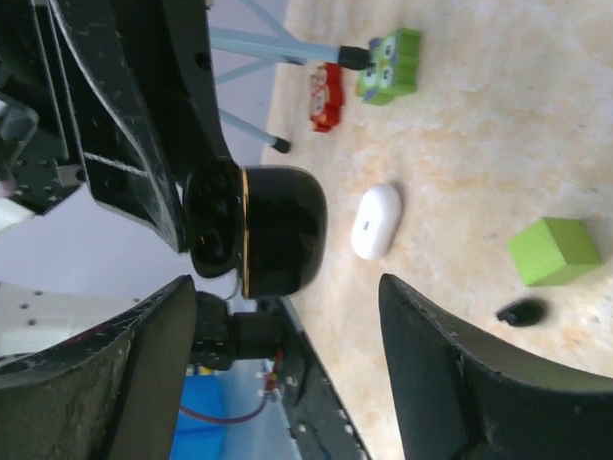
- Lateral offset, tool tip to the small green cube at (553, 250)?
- 119 millimeters right.
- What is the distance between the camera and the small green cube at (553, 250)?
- 194 millimeters.
